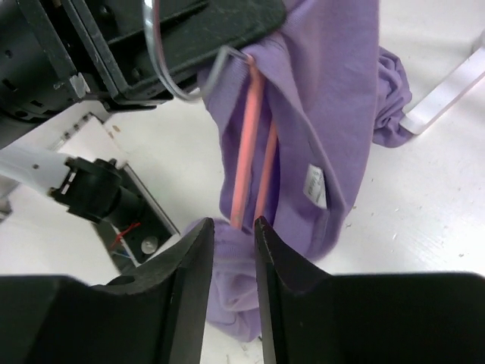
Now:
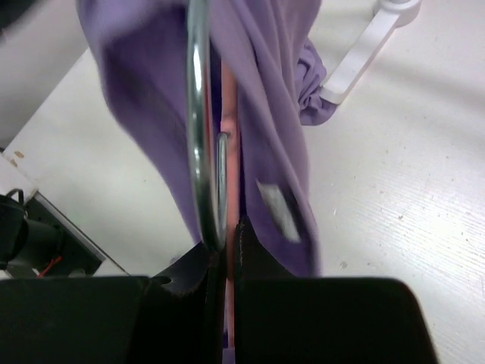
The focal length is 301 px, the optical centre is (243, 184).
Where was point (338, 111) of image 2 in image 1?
[415, 141]
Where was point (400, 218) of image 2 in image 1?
[461, 255]
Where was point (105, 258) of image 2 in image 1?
[175, 233]
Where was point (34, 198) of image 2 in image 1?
[123, 168]
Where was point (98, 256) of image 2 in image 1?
[169, 229]
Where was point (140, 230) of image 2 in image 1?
[209, 214]
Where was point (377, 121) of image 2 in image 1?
[454, 158]
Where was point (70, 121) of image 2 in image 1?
[162, 107]
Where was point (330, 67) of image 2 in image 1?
[416, 95]
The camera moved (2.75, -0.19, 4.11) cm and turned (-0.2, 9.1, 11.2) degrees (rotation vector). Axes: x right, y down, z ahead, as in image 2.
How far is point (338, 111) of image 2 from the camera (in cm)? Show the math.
Same point in image 1: (415, 141)
Lens distortion: small
With the camera's turn undone = (415, 141) rotated by (0.2, -9.1, -11.2) degrees = (346, 117)
Shift in x = 346 - 338 = 8 px, too small to triangulate
Depth ≈ 40.2 cm
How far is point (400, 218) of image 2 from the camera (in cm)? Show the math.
Same point in image 1: (461, 255)
Lens distortion: small
With the camera's turn undone = (461, 255) rotated by (0.2, -9.1, -11.2) degrees = (404, 212)
Shift in y = 212 - 218 = -6 px, too small to triangulate
Depth ≈ 33.3 cm
